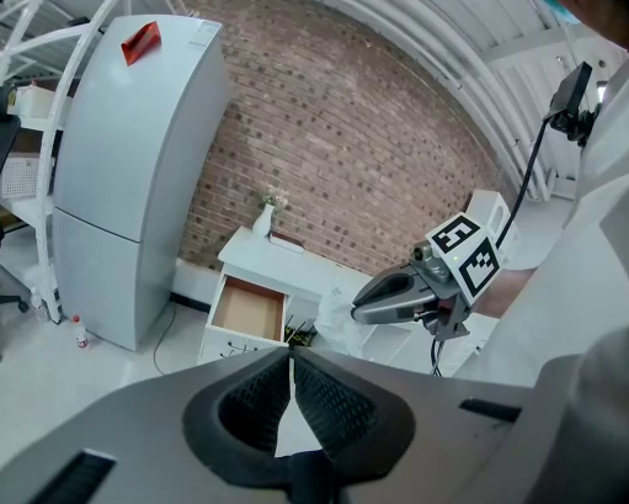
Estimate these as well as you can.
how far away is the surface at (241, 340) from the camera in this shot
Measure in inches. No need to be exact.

24 inches

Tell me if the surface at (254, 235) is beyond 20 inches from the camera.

yes

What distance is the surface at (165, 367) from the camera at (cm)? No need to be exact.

76 centimetres

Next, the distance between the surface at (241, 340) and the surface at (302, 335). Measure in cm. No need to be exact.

106 centimetres

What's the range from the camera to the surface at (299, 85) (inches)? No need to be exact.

41 inches

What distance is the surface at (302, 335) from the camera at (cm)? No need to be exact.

158 centimetres

